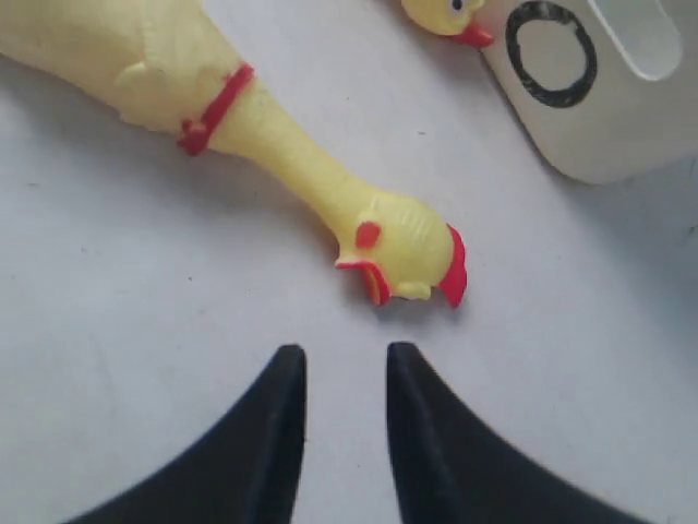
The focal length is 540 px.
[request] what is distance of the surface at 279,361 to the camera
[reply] The depth is 10.7 cm.
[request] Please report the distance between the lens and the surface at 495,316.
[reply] The depth is 31.5 cm.
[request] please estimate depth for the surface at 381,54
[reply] Its depth is about 33.9 cm.
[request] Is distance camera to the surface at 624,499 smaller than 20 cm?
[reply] No
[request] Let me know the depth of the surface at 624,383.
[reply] 32.9 cm from the camera.
